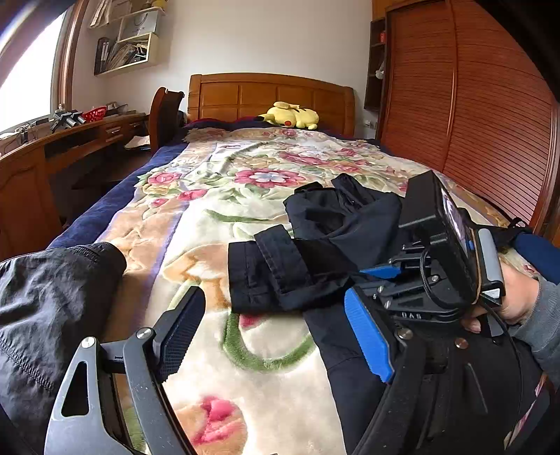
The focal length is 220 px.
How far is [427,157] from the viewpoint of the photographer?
1.071 m

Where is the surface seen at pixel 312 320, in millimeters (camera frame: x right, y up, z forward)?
(40, -89, 211)

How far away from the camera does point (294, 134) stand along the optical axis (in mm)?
1393

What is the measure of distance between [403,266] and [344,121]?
6.362 ft

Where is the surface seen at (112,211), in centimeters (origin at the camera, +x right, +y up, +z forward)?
(-36.4, 5.2, 38.6)

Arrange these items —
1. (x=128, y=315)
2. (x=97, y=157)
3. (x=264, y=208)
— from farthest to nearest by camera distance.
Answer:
(x=97, y=157), (x=264, y=208), (x=128, y=315)

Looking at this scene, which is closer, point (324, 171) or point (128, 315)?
point (128, 315)

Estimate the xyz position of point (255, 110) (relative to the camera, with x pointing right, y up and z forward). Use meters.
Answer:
(-0.153, 1.011, 1.546)

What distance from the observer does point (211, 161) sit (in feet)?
2.467

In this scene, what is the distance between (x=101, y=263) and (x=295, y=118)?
5.225ft

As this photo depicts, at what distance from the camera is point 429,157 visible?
1.054 metres

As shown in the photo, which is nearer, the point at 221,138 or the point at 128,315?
the point at 128,315

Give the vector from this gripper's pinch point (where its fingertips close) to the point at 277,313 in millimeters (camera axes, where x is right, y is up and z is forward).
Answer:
(4, -53, 101)

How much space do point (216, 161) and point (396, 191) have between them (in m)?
0.656

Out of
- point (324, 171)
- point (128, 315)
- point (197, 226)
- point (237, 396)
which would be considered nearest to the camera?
point (237, 396)

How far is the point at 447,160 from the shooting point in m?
0.909

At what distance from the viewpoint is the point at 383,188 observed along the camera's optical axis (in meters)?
0.658

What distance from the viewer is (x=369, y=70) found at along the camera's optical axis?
1.487 metres

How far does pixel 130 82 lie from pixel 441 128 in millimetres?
2432

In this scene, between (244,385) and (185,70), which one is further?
(185,70)

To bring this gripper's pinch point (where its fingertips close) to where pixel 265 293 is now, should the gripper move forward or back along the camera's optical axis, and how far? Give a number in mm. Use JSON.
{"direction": "forward", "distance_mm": 89}

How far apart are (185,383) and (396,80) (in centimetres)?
197.7

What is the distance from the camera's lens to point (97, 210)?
1.277 ft

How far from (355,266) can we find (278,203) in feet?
0.891

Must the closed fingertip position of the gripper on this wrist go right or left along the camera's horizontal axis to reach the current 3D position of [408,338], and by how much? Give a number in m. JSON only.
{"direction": "right", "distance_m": 0.055}

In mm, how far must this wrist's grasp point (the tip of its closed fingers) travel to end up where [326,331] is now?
105

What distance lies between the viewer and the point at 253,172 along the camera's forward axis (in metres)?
0.661
